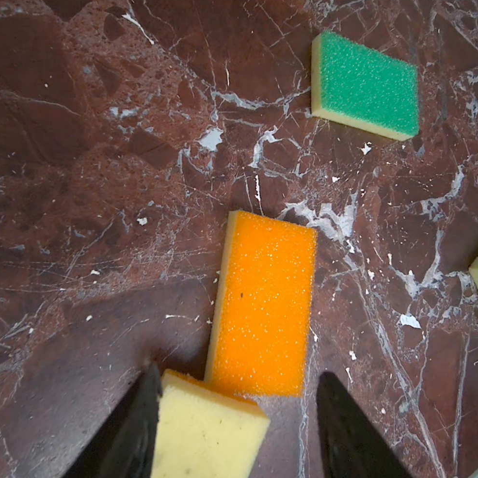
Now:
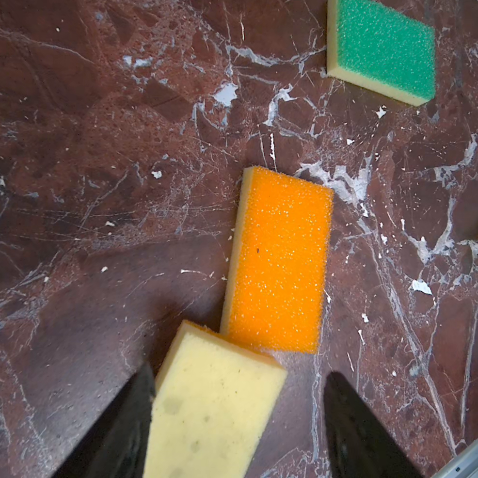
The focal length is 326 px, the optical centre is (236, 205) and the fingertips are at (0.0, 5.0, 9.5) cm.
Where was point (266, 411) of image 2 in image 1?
[249, 461]
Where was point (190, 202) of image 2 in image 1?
[175, 247]
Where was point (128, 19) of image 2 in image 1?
[115, 71]
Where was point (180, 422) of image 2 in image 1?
[161, 476]
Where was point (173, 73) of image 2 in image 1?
[159, 121]
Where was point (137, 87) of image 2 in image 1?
[124, 136]
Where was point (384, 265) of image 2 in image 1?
[372, 301]
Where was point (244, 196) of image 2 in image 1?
[229, 240]
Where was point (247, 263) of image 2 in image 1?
[231, 309]
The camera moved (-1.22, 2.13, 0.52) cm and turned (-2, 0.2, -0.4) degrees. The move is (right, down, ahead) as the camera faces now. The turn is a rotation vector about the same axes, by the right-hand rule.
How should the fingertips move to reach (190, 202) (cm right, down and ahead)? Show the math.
Match in image 1: (175, 247)
Lens distortion: small, but non-square pixels can throw off triangulation
Estimated depth ~ 22.5 cm
Right of the camera = (x - centre x) * depth / focal length = (190 - 236) * 22.5 / 326 = -3.2 cm
Down from the camera = (y - centre y) * depth / focal length = (202 - 205) * 22.5 / 326 = -0.2 cm
Offset = (right, down, depth) - fingertips = (-3.2, -0.2, 22.5) - (0.0, 5.0, 9.5) = (-3.2, -5.2, 13.0) cm
Between the fingers? no
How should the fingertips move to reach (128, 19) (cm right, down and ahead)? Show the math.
Match in image 1: (115, 71)
Lens distortion: small
Corrected for the turn = (115, 71) rotated by (2, -0.2, 0.4) degrees = (113, 56)
Shift in y = 56 - 19 = 37 px
Pixels from centre = 56 - 205 = -149 px
Depth = (focal length * move down - pixels from centre * move ahead) / shift = (326 * 2.13 - (-149) * 0.52) / 37 = (694.38 - (-77.48)) / 37 = 771.86 / 37 = 20.9 cm
Right of the camera ~ -6.9 cm
Down from the camera ~ -11.2 cm
Offset = (right, down, depth) - fingertips = (-6.9, -11.2, 20.9) - (0.0, 5.0, 9.5) = (-6.9, -16.2, 11.4) cm
Between the fingers? no
